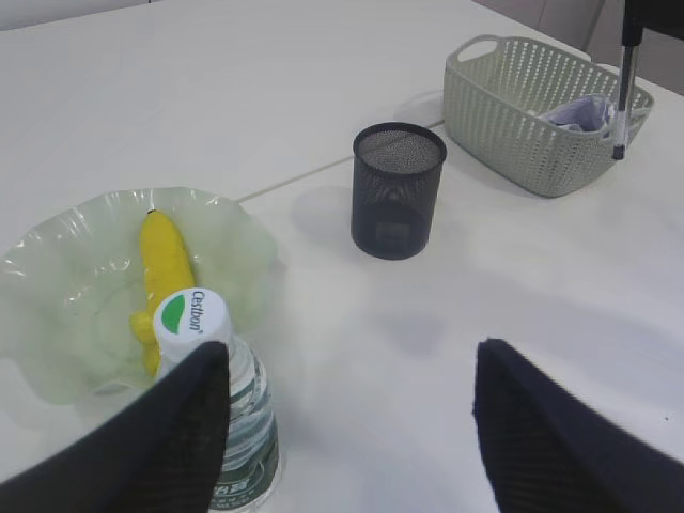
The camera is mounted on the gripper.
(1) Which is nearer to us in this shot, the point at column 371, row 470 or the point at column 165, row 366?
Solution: point at column 165, row 366
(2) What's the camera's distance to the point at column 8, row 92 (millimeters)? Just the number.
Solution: 703
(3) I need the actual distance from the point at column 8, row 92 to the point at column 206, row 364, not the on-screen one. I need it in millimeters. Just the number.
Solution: 763
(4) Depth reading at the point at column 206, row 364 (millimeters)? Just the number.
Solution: 103
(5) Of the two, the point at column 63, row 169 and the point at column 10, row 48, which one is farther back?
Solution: point at column 10, row 48
